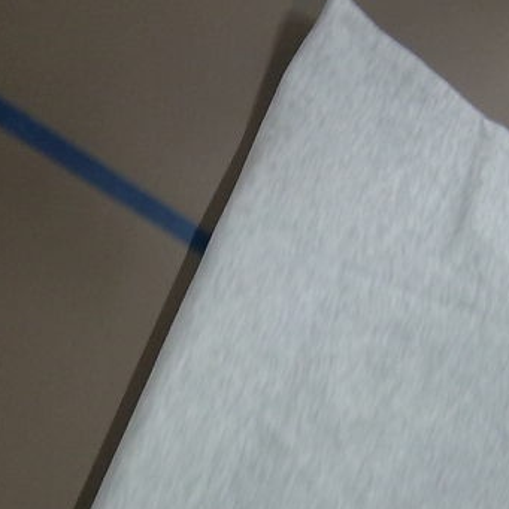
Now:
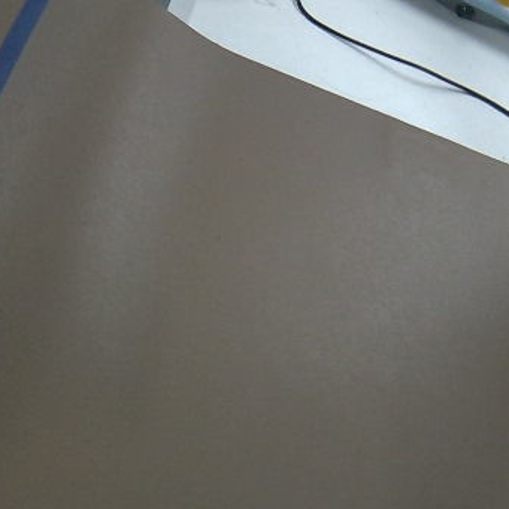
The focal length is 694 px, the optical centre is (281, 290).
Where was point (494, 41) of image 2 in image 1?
out of view
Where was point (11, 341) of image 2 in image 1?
out of view
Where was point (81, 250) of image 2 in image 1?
out of view
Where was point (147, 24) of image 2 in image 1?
out of view
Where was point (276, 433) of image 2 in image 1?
out of view
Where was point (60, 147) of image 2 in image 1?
out of view
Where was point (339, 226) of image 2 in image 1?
out of view
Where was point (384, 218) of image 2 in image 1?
out of view
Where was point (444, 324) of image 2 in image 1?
out of view
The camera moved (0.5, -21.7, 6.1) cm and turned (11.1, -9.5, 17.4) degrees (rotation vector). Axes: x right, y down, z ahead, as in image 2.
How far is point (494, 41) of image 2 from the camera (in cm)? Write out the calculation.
In image 1: out of view, so can't triangulate
Depth ~ 63.6 cm
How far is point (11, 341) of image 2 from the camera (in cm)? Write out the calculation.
In image 1: out of view, so can't triangulate
Depth ~ 28.2 cm
